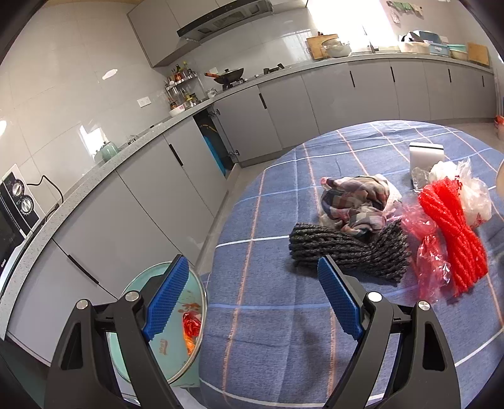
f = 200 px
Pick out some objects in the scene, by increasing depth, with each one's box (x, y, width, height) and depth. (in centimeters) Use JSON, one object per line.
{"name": "black braided rope bundle", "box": [289, 220, 121, 63], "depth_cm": 13.4}
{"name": "plaid cloth", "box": [199, 121, 305, 288], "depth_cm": 13.8}
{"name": "plaid cloth", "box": [321, 175, 68, 63], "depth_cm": 17.5}
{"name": "light green trash bin", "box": [108, 262, 99, 125], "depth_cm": 30.5}
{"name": "green teapot", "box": [100, 142, 19, 20], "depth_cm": 101.8}
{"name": "black wok", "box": [205, 68, 39, 22], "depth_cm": 154.5}

